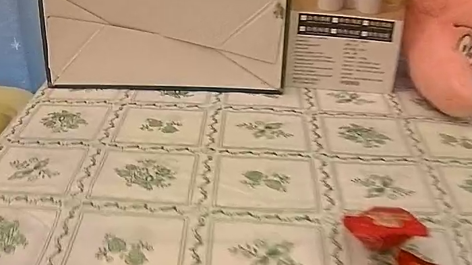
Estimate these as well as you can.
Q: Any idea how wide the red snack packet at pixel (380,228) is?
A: 1.2 inches
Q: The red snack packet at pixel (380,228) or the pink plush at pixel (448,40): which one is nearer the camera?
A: the red snack packet
